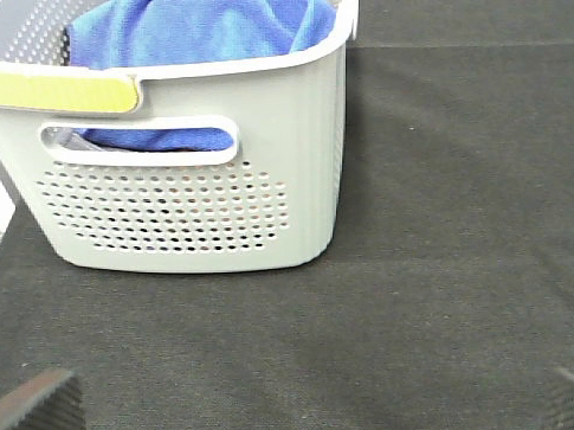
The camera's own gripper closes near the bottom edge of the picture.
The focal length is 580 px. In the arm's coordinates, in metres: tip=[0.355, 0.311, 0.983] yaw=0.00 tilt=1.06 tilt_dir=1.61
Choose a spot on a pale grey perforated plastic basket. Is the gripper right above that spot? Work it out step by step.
Pale grey perforated plastic basket: at (186, 201)
Spot straight below the gripper: below the picture
Offset right in the picture ≈ -0.100 m
Offset up in the picture ≈ 0.244 m
Picture right, in the arm's axes = (cos(yaw), sin(yaw)) = (cos(0.00), sin(0.00)) = (1.000, 0.000)
Picture up, in the arm's axes = (-sin(yaw), cos(yaw)) = (0.000, 1.000)
Move = offset right · picture right + offset up · picture up = -0.100 · (1.000, 0.000) + 0.244 · (0.000, 1.000) = (-0.100, 0.244) m
Target = tip + move = (0.355, 0.311) + (-0.100, 0.244) = (0.255, 0.555) m
Distance to move = √((-0.100)² + 0.244²) = 0.264 m
Lined up (within 0.02 m)? 0.264 ≥ 0.02, so no
